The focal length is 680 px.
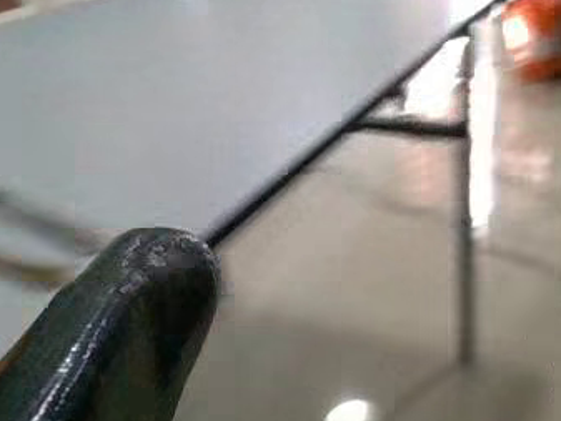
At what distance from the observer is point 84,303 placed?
0.248ft

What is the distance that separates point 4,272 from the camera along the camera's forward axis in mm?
390

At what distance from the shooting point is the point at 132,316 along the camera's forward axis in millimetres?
79

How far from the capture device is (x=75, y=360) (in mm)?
69

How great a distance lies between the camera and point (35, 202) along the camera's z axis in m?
0.47

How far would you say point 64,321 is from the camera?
0.07 m

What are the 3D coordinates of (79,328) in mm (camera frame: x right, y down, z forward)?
(-20, 12, 72)

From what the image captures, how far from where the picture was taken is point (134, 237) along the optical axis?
0.11m

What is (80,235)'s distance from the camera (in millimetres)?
421

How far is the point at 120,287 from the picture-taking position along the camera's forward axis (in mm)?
79
